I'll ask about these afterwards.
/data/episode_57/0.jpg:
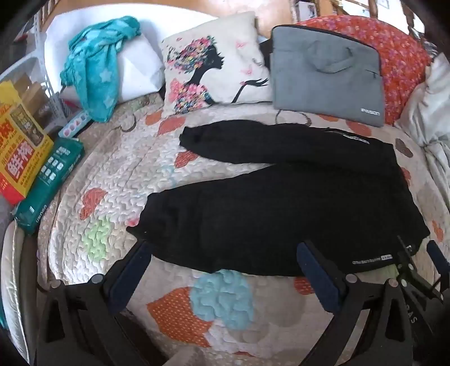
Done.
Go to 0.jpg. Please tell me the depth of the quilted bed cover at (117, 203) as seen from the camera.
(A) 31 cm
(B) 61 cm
(A) 31 cm
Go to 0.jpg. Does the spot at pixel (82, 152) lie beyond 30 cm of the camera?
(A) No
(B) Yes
(B) Yes
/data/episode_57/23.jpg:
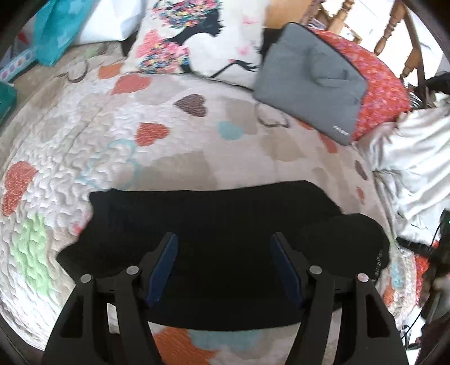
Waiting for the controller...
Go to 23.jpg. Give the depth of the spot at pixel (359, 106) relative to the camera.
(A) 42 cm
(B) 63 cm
(A) 42 cm
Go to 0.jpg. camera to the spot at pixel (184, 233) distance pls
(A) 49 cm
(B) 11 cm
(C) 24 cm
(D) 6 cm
(C) 24 cm
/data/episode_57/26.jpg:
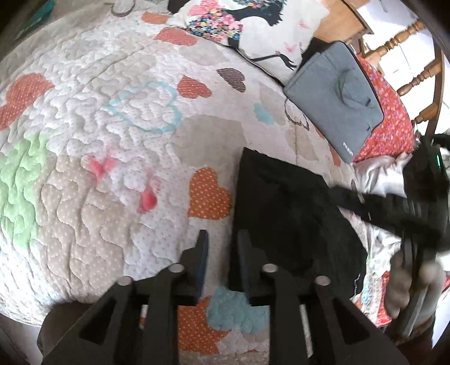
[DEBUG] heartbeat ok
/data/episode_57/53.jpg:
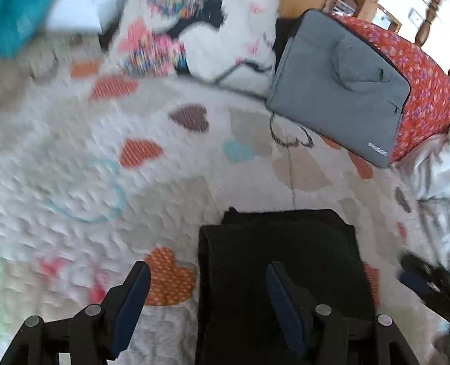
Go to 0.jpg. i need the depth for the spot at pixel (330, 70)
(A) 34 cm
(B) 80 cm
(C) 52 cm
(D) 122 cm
(A) 34 cm
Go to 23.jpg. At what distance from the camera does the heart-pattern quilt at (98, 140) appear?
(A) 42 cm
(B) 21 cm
(B) 21 cm
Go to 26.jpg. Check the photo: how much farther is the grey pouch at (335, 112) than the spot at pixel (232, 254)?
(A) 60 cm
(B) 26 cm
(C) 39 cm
(B) 26 cm
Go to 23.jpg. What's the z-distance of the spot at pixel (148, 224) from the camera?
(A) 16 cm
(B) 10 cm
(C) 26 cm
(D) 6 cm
(A) 16 cm
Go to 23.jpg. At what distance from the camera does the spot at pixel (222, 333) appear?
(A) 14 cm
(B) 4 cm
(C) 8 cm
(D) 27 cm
(A) 14 cm
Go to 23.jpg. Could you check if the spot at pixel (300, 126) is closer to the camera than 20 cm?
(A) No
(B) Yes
(A) No
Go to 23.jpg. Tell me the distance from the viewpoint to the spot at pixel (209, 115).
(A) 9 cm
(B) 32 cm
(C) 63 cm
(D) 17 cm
(B) 32 cm
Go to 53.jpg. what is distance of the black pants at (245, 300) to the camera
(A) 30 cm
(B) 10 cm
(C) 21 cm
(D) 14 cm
(D) 14 cm
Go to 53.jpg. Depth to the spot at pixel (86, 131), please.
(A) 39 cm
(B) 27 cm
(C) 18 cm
(B) 27 cm
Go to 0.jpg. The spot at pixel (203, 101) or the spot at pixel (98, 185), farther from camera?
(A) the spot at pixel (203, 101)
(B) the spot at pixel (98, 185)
(A) the spot at pixel (203, 101)
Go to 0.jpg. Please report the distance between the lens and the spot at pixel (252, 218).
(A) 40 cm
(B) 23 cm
(B) 23 cm
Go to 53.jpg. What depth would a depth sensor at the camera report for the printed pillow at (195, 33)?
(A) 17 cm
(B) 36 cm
(B) 36 cm
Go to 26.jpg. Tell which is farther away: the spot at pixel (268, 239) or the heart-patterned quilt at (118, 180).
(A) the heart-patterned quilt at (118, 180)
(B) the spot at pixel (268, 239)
(B) the spot at pixel (268, 239)
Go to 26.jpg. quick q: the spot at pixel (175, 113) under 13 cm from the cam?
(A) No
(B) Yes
(A) No
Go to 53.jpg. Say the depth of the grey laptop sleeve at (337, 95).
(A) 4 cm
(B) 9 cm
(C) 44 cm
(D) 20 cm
(C) 44 cm
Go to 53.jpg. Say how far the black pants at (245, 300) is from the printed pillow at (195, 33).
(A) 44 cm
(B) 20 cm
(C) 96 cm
(A) 44 cm
